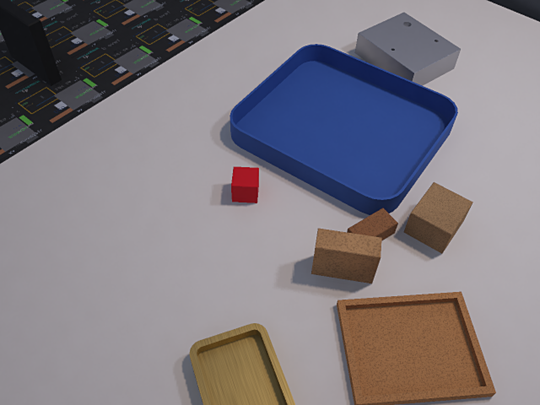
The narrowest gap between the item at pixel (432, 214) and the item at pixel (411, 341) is 5.8 cm.
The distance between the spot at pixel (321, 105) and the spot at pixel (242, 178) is 21.2 cm.
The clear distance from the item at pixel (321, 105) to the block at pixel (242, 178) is 3.9 cm.
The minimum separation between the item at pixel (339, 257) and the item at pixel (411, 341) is 2.3 cm.
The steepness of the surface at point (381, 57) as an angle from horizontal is 90 degrees.
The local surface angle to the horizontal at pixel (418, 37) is 0 degrees.
